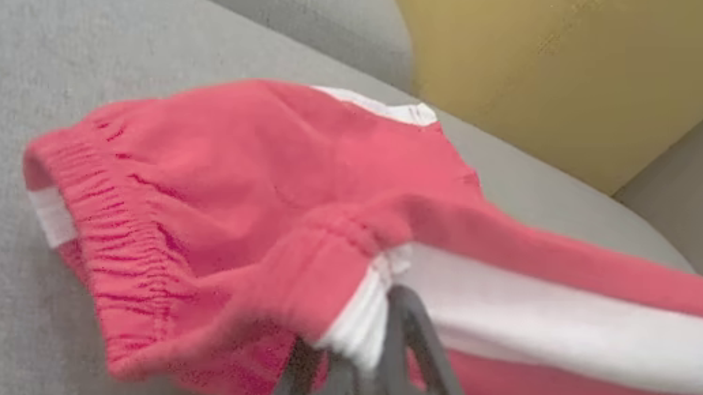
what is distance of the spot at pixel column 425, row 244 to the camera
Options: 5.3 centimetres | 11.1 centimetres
11.1 centimetres
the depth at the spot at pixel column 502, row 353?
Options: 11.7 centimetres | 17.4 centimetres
11.7 centimetres
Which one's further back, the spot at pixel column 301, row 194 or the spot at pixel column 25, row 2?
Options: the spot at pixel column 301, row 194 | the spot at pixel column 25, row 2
the spot at pixel column 25, row 2
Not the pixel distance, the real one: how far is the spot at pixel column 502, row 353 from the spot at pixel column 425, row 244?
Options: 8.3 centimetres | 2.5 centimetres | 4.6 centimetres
2.5 centimetres
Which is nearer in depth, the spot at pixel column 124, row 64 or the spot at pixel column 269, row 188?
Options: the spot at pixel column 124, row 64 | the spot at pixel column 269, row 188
the spot at pixel column 269, row 188
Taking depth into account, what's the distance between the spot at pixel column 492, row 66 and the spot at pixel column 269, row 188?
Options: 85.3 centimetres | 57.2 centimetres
57.2 centimetres
